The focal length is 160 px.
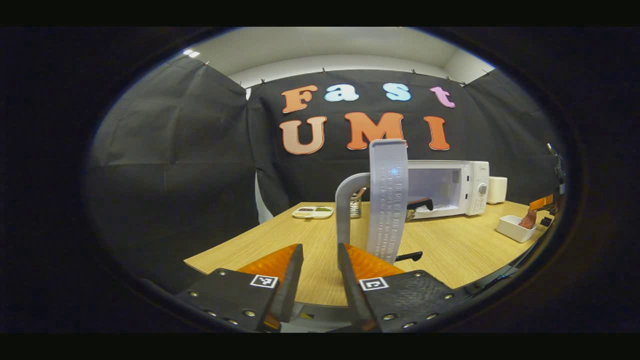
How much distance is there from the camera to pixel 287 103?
106.1 centimetres

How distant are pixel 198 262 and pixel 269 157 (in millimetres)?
1029

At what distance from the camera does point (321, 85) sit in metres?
1.003

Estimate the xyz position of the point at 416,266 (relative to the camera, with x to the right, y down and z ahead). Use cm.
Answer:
(18.7, 18.4, 22.9)

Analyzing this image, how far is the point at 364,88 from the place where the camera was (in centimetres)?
94.4

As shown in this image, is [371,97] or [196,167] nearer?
[196,167]

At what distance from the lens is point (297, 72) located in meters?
1.152

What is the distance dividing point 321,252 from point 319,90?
1.168m

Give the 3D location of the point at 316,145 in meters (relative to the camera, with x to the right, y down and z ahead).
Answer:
(-0.027, -0.290, 1.049)

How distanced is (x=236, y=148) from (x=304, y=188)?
608 mm

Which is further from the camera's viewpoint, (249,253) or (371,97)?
(371,97)

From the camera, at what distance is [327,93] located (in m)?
0.996

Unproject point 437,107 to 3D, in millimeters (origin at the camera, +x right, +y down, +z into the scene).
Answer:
(847, -619, 795)

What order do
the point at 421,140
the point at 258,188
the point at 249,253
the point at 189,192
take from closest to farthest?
1. the point at 249,253
2. the point at 189,192
3. the point at 421,140
4. the point at 258,188

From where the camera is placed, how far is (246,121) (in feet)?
3.765

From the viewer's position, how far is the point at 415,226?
0.432 meters

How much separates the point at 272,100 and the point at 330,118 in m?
0.530

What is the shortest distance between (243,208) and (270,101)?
3.173 ft

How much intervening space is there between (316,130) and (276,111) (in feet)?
1.267

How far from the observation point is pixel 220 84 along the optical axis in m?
0.856

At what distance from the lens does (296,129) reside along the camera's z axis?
1.060 metres

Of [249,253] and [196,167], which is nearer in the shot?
[249,253]

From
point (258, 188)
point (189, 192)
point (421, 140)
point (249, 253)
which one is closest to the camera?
point (249, 253)
